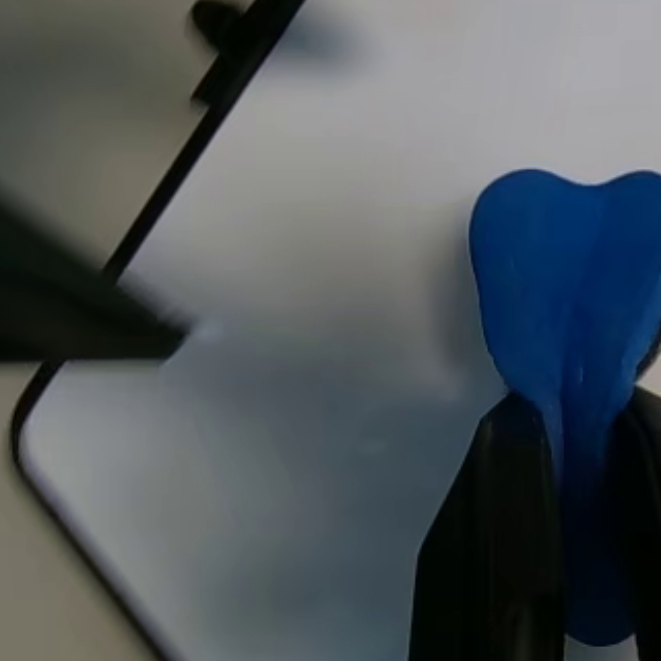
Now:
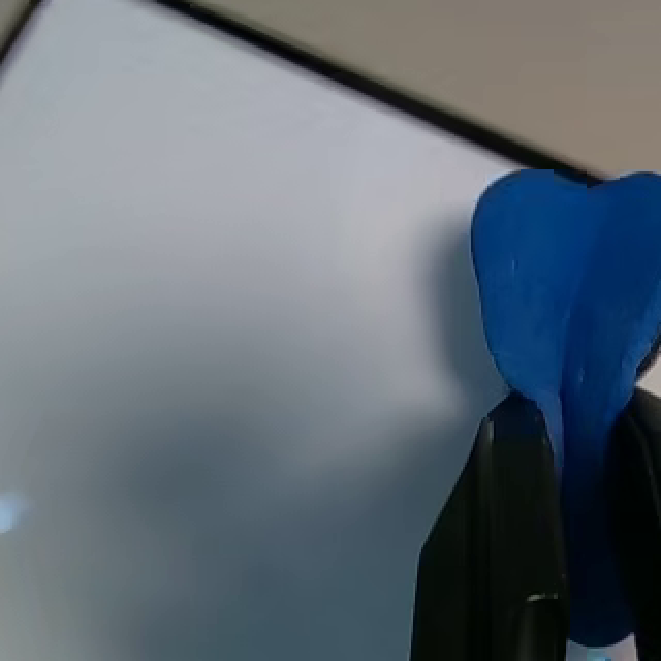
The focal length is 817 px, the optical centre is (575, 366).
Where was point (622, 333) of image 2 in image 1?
moved
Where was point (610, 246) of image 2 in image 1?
moved
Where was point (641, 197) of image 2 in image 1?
on the gripper
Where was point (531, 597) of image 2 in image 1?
on the gripper
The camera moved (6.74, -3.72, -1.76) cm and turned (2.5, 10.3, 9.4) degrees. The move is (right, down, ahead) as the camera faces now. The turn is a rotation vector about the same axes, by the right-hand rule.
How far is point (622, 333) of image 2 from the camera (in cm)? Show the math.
Match in image 1: it moved, so can't triangulate
Estimated depth: about 12.8 cm
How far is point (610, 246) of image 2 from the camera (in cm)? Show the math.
Match in image 1: it moved, so can't triangulate
Estimated depth: about 13.6 cm
